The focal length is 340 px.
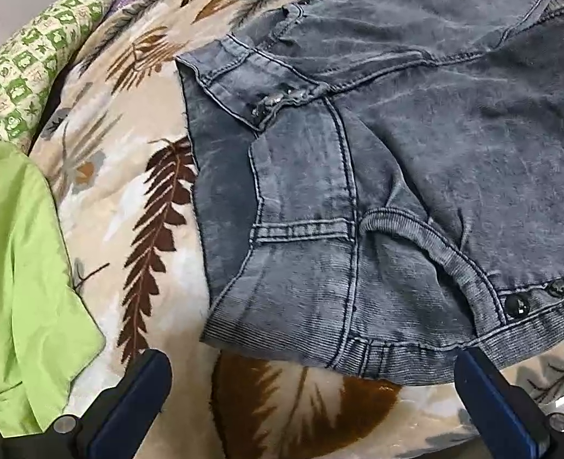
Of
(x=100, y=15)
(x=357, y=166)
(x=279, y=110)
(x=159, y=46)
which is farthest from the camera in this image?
(x=100, y=15)

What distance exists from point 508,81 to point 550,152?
0.067m

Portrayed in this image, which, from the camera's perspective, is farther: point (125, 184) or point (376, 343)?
point (125, 184)

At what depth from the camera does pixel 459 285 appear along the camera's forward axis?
145 millimetres

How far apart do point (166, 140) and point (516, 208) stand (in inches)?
11.22

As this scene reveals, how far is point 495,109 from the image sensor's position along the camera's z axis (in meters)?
0.188

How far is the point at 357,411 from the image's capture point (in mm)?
162

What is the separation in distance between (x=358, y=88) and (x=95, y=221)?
25.5cm

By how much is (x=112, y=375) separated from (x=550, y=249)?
0.297 metres

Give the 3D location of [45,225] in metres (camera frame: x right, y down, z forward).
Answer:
(-0.247, -0.009, 0.287)

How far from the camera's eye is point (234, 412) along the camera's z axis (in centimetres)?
17.7

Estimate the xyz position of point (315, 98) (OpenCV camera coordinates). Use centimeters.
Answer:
(2.3, -9.7, 23.4)

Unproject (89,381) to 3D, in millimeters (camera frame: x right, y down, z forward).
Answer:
(-154, 114, 211)

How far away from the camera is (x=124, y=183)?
0.951 feet

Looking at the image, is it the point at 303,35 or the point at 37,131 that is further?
the point at 37,131

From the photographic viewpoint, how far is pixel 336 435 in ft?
0.533

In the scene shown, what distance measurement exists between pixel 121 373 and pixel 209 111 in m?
0.222

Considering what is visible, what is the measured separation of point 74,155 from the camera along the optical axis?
36.0 centimetres

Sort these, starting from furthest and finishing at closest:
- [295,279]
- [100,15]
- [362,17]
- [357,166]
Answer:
[100,15]
[362,17]
[357,166]
[295,279]

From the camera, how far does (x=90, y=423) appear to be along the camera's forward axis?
0.062m

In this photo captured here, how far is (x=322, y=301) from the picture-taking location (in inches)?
6.39

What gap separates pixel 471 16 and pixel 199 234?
327mm
